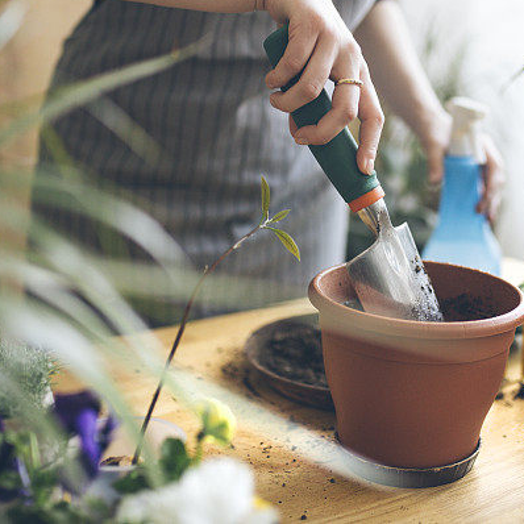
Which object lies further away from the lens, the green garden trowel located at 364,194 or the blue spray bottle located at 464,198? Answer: It would be the blue spray bottle.
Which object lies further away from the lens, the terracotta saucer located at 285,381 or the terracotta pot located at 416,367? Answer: It would be the terracotta saucer.
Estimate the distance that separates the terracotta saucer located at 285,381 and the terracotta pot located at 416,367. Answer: About 171 millimeters apart.
